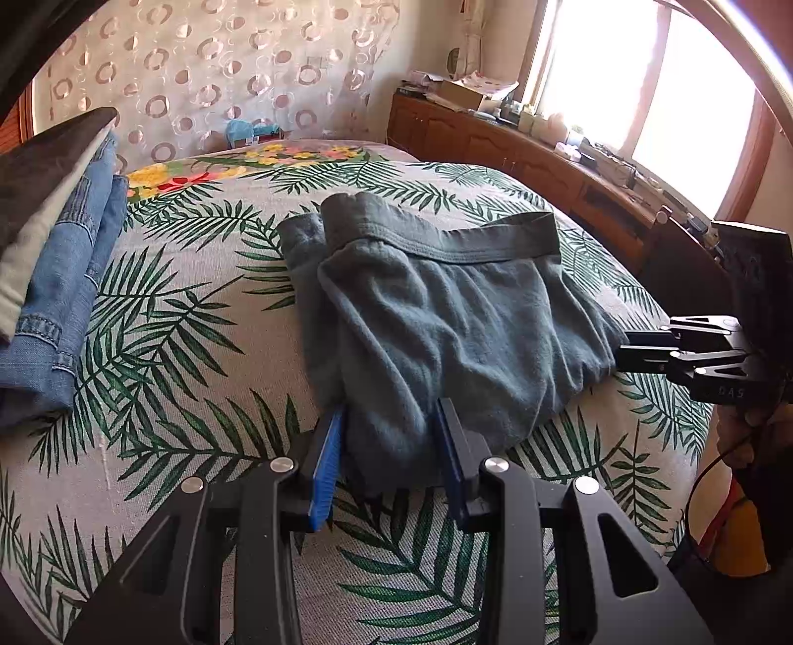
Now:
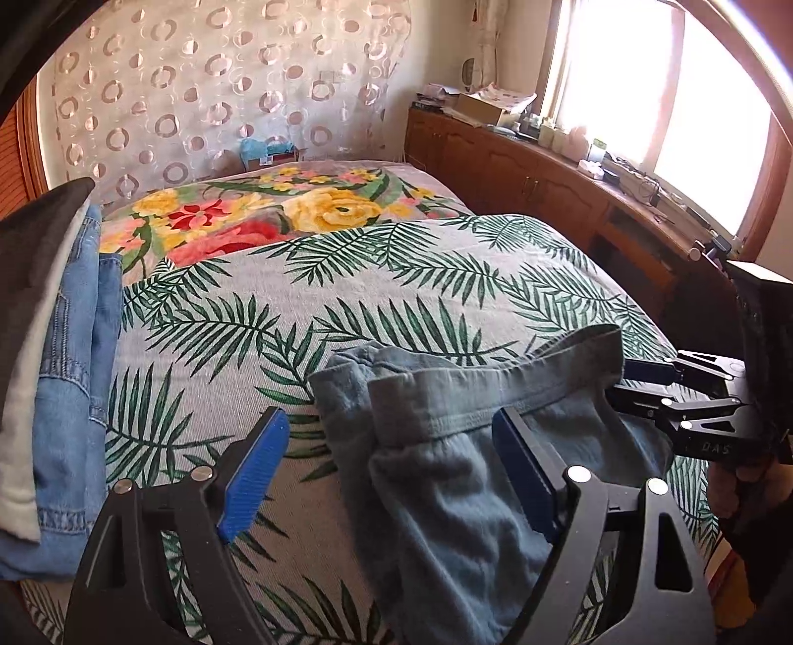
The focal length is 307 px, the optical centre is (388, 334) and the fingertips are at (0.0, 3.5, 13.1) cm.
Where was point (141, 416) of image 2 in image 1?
[131, 279]
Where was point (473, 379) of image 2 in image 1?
[411, 219]
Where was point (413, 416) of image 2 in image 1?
[353, 220]
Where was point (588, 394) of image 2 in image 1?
[529, 264]
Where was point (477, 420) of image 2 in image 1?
[416, 249]
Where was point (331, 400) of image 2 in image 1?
[292, 239]
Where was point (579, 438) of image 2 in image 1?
[521, 291]
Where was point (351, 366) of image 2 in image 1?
[311, 215]
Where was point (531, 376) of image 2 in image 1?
[470, 238]
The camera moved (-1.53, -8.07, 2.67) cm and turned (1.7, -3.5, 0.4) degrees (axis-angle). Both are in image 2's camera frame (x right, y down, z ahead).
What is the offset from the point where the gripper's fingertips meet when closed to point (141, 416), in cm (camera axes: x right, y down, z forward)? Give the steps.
In image 1: (131, 279)
Lens distortion: too large to triangulate
Depth ≈ 13.7 cm
Right of the camera ≈ -15.1 cm
Down from the camera ≈ 5.0 cm
Offset = (right, down, depth) - fingertips = (-15.1, 5.0, 13.7) - (0.0, 3.5, 13.1) = (-15.1, 1.5, 0.6) cm
Between the fingers? no
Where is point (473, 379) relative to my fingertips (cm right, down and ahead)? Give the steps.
In image 1: (411, 219)
Lens distortion: small
With the camera's turn undone = (411, 219) rotated by (-1.7, 3.5, -0.4) degrees = (429, 228)
Disparity in y = 228 - 379 = -151 px
Pixels from centre = 228 - 334 = -106 px
Depth = (focal length × move down - pixels from centre × move ahead) / disparity = (307 × (-8.07) - (-106) × 2.67) / (-151) = (-2477.49 - (-283.02)) / (-151) = -2194.47 / (-151) = 14.5 cm
Right of the camera ≈ 4.2 cm
Down from the camera ≈ 2.2 cm
Offset = (right, down, depth) - fingertips = (4.2, 2.2, 14.5) - (0.0, 3.5, 13.1) = (4.2, -1.3, 1.4) cm
Between the fingers? no
